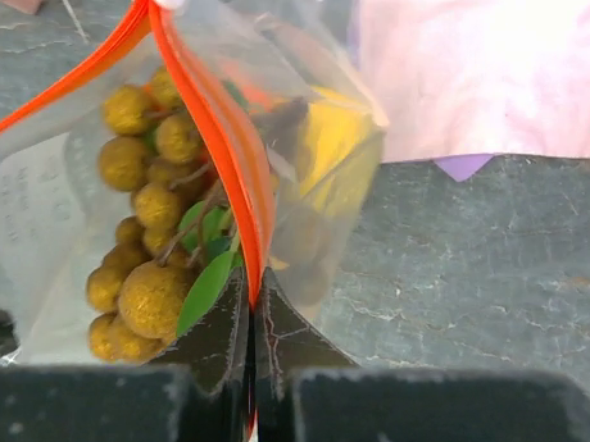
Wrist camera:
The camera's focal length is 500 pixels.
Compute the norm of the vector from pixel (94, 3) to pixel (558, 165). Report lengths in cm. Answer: 41.6
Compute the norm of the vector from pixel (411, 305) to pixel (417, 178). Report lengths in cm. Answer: 10.8
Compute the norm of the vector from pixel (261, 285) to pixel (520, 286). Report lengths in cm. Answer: 36.7
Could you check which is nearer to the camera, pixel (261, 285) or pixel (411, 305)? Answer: pixel (261, 285)
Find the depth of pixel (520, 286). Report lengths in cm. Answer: 43.2
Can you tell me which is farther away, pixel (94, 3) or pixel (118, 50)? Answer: pixel (94, 3)
